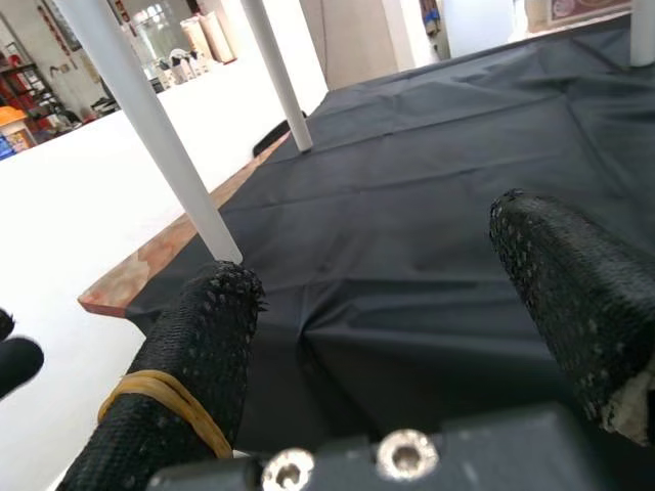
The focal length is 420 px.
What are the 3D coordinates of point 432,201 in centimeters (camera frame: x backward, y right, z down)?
(-44.0, 11.1, -4.1)

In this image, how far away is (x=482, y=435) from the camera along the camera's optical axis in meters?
0.05

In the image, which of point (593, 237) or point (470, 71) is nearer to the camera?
point (593, 237)

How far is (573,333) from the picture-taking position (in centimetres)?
7.1

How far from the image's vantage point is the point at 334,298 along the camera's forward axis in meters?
0.29

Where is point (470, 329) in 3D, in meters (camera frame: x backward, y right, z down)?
(-0.254, 0.087, 0.055)

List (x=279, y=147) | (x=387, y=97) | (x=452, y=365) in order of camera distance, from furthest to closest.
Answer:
1. (x=387, y=97)
2. (x=279, y=147)
3. (x=452, y=365)

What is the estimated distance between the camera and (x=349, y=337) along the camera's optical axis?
10.18 inches

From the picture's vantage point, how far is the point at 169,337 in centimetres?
7.0

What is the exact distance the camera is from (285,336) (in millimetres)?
274

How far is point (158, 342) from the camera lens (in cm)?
7.0

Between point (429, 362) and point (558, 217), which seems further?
point (429, 362)

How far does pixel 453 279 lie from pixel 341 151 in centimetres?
37.2

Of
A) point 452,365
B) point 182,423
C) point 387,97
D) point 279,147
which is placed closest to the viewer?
point 182,423

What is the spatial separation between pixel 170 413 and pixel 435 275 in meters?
0.27

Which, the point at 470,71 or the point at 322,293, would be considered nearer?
the point at 322,293

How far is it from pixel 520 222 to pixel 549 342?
2.4cm

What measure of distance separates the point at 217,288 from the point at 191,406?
0.081ft

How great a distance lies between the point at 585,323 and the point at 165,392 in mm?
67

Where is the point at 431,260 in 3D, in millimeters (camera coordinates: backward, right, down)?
(-331, 82, 16)

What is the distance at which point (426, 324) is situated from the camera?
0.858 feet

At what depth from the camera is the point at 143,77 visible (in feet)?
1.10
